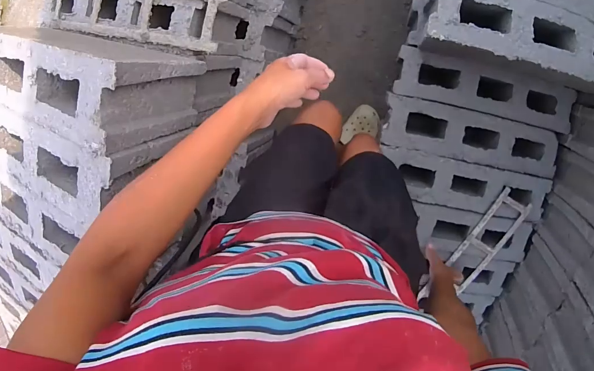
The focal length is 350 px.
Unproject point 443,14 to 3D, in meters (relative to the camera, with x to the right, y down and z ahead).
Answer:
(0.203, -0.227, 0.409)

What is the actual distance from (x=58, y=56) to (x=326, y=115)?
0.459 metres

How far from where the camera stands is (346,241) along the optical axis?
1.248 ft

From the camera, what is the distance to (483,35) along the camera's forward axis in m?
0.401

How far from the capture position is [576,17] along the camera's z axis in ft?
1.157

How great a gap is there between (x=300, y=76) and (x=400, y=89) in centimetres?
35.8

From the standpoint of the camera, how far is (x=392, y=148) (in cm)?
67.5

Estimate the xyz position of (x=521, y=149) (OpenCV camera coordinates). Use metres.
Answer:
(0.467, -0.059, 0.623)

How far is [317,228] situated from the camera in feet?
1.273

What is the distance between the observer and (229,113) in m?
0.325

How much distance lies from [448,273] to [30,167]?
72.2 cm

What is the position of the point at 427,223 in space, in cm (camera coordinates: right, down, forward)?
(27.6, 8.5, 71.0)

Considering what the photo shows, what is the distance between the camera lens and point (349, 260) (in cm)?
28.2

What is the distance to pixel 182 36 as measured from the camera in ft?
1.489

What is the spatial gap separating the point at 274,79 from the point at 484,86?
0.479m

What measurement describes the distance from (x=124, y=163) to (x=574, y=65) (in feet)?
1.993

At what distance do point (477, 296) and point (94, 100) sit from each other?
85.8 centimetres

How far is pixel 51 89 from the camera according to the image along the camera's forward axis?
341mm
